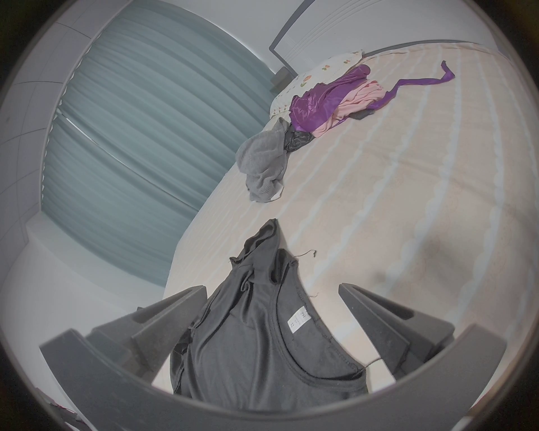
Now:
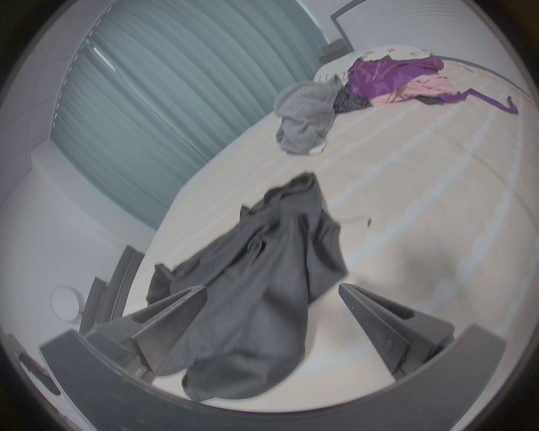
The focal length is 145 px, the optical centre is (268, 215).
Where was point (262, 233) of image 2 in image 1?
[248, 277]
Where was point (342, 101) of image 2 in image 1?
[290, 140]
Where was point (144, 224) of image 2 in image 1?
[151, 283]
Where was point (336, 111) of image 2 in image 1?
[288, 151]
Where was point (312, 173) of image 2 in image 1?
[275, 219]
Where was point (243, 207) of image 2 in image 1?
[231, 258]
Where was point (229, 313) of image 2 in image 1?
[239, 342]
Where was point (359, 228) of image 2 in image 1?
[309, 259]
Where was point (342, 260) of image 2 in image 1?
[302, 287]
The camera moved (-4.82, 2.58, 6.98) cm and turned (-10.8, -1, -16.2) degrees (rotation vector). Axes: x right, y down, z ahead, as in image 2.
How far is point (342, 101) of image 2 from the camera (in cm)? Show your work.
Same point in image 1: (290, 140)
Lens distortion: too large to triangulate
Depth by eye ≈ 29.4 cm
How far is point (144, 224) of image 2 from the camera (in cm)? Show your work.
Same point in image 1: (151, 283)
Lens distortion: too large to triangulate
Depth by eye ≈ 193.1 cm
